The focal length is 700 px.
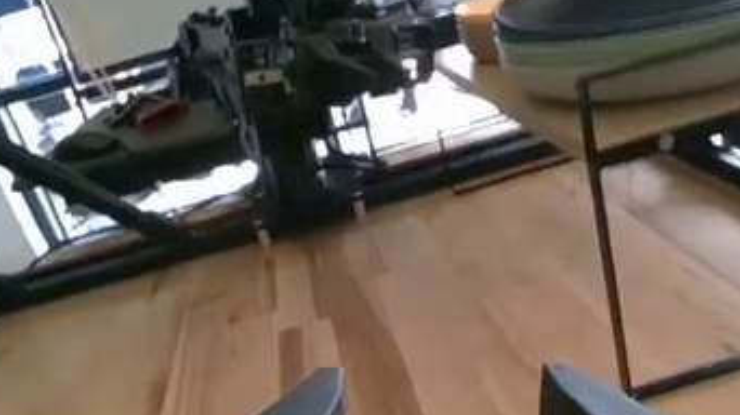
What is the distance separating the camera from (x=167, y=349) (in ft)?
1.906

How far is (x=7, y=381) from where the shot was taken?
60.0cm

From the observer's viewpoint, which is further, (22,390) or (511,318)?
(22,390)

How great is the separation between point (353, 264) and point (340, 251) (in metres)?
0.039

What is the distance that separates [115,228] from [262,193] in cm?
21.1

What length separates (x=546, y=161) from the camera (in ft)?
2.557

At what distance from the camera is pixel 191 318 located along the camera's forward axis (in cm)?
62.9

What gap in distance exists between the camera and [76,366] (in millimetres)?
593

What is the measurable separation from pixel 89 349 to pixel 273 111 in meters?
0.269

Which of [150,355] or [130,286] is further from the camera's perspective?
[130,286]

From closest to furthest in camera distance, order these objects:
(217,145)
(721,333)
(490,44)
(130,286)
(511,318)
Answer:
(721,333)
(511,318)
(490,44)
(130,286)
(217,145)

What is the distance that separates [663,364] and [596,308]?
81 millimetres

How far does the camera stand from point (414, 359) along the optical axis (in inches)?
18.67

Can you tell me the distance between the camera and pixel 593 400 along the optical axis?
0.088 meters

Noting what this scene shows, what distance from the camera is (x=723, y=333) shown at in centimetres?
41.5

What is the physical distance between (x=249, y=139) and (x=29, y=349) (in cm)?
30.1

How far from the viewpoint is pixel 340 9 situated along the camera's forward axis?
0.603 m

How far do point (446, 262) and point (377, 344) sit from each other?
0.128m

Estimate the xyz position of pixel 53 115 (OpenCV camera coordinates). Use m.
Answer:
(-1.496, -0.428, 3.373)

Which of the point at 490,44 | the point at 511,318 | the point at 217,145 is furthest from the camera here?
the point at 217,145

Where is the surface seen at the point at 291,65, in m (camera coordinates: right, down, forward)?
(-0.062, -0.110, 0.565)

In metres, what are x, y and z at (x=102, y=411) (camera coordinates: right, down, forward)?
(-0.199, 0.152, 0.512)

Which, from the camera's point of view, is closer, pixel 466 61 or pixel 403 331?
pixel 403 331
